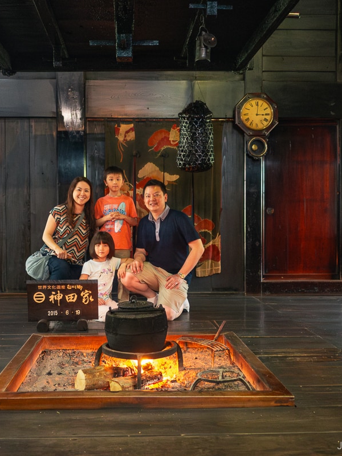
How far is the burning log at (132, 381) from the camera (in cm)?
248.6
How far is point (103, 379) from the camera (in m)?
2.361
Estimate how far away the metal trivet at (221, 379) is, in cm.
242.2
